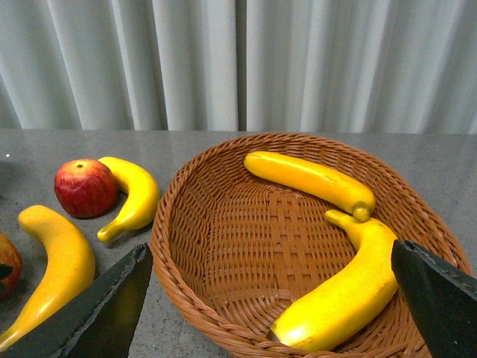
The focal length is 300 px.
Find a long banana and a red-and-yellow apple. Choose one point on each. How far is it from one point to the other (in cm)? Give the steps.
Long banana: pixel (308, 177), depth ≈ 37.2 cm
Red-and-yellow apple: pixel (85, 183), depth ≈ 35.0 cm
Offset in the image plane ≈ 27.0 cm
Depth offset = 37.2 − 35.0 = 2.2 cm
Straight-line distance = √(offset in the image plane² + depth offset²) = √(27.0² + 2.2²) = 27.1 cm
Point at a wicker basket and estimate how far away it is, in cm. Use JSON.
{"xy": [242, 242], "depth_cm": 32.1}
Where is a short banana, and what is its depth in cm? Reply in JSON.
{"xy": [71, 266], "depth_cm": 25.8}
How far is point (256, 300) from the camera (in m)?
0.259
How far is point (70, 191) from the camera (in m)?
0.346
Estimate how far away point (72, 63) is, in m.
0.567
